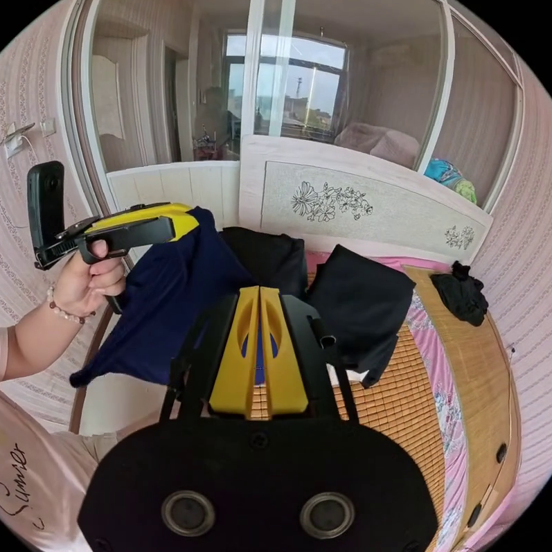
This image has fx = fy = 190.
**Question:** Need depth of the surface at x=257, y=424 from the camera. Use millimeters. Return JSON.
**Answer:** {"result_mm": 45}

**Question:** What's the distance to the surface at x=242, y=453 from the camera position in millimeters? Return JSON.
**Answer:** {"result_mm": 37}

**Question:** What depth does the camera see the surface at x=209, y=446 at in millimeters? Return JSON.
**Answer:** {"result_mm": 37}

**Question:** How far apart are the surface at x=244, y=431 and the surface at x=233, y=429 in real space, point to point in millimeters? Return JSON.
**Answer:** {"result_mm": 3}

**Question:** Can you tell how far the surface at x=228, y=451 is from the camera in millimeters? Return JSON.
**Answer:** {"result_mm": 37}

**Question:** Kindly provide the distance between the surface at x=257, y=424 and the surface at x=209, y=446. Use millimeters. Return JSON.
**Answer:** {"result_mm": 15}

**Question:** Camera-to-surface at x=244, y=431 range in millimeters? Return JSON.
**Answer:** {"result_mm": 43}

